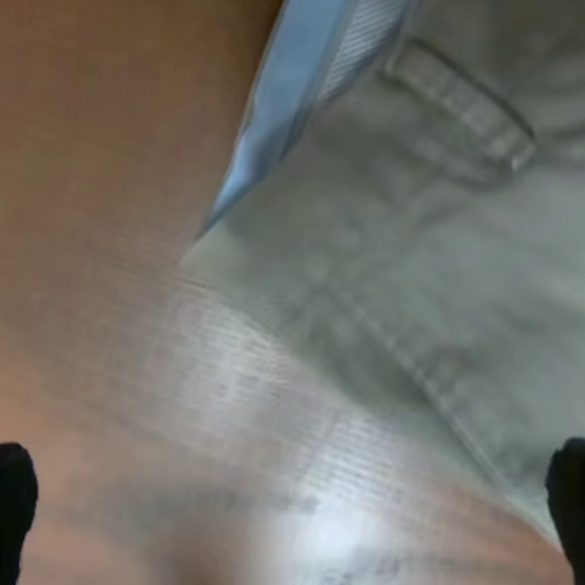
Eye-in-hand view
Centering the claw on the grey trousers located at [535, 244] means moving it 0.08 metres right and 0.00 metres up.
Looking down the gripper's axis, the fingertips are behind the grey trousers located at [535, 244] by 0.10 metres.
